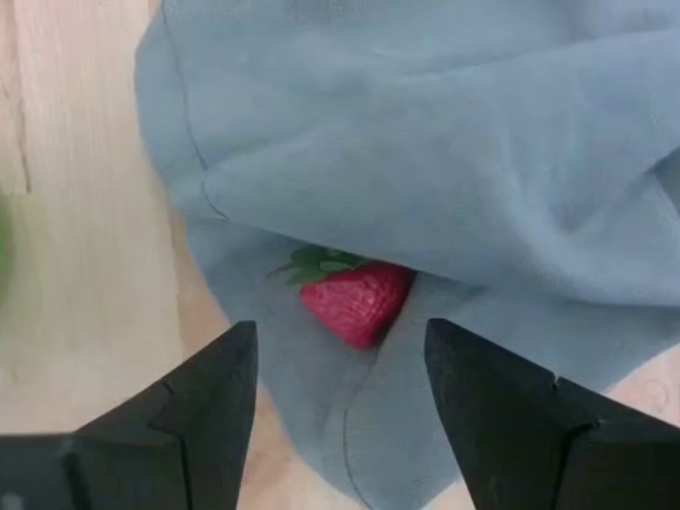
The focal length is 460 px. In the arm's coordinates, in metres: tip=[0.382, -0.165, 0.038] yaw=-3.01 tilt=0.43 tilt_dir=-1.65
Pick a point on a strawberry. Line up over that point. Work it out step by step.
Strawberry: at (357, 299)
Going straight down, the gripper lands at: (329, 329)
Gap right in the image ≈ 0.007 m
Gap up in the image ≈ 0.009 m
Image right, in the arm's axes = (cos(yaw), sin(yaw)) = (cos(-3.01), sin(-3.01)) = (-0.991, -0.131)
Image up, in the arm's axes = (-sin(yaw), cos(yaw)) = (0.131, -0.991)
Move = gap right × image right + gap up × image up = 0.007 × (-0.991, -0.131) + 0.009 × (0.131, -0.991) = (-0.006, -0.010) m
Goal = tip + move = (0.382, -0.165) + (-0.006, -0.010) = (0.376, -0.175) m
Length of the move = √((-0.006)² + (-0.010)²) = 0.012 m
Lined up before the move (within 0.02 m)? 0.012 < 0.02, so yes
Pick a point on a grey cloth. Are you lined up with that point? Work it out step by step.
Grey cloth: at (439, 157)
Going straight down, the gripper lands at: (329, 329)
Gap right in the image ≈ 0.018 m
Gap up in the image ≈ 0.040 m
Image right, in the arm's axes = (cos(yaw), sin(yaw)) = (cos(-3.01), sin(-3.01)) = (-0.991, -0.131)
Image up, in the arm's axes = (-sin(yaw), cos(yaw)) = (0.131, -0.991)
Move = gap right × image right + gap up × image up = 0.018 × (-0.991, -0.131) + 0.040 × (0.131, -0.991) = (-0.013, -0.042) m
Goal = tip + move = (0.382, -0.165) + (-0.013, -0.042) = (0.369, -0.207) m
Length of the move = √((-0.013)² + (-0.042)²) = 0.044 m
Lined up (within 0.02 m)? 0.044 ≥ 0.02, so no
